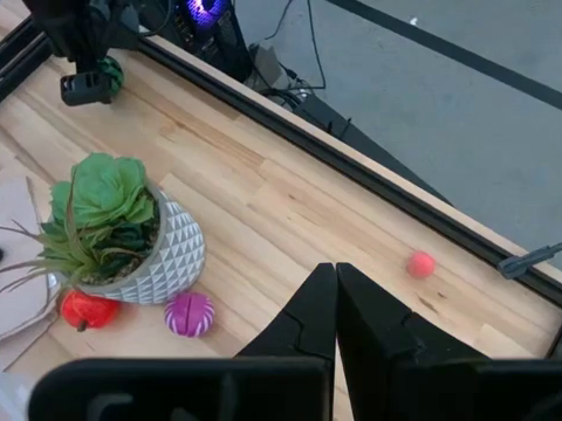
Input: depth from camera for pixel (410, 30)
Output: About 65.6 in.
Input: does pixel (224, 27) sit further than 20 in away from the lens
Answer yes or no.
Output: Yes.
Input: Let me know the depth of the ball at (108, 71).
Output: About 22.2 in.
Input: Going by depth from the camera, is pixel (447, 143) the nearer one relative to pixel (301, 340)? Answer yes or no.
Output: No.
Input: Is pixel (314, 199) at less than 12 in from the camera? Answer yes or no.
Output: No.
